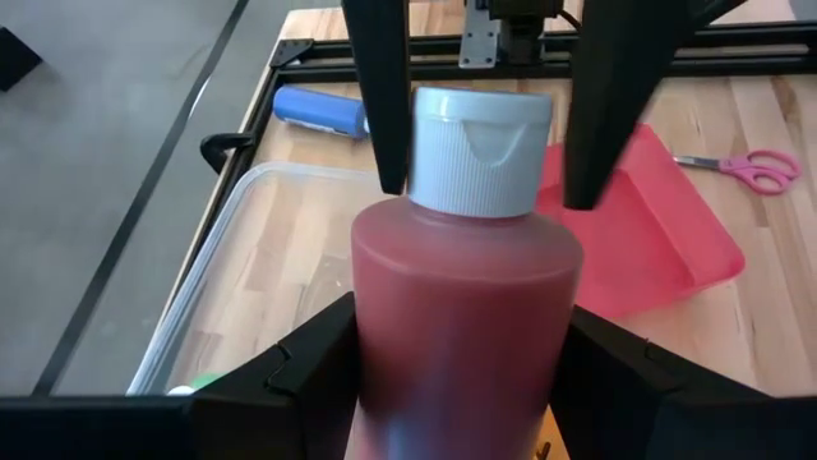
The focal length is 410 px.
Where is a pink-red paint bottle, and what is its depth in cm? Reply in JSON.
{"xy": [466, 307], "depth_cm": 7.0}
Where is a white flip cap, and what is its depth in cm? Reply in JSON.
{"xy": [479, 147], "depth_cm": 7.2}
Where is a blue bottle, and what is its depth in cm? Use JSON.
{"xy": [319, 111], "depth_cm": 55.3}
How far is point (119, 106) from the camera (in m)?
2.086
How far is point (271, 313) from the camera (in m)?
0.471
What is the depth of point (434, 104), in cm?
7.3
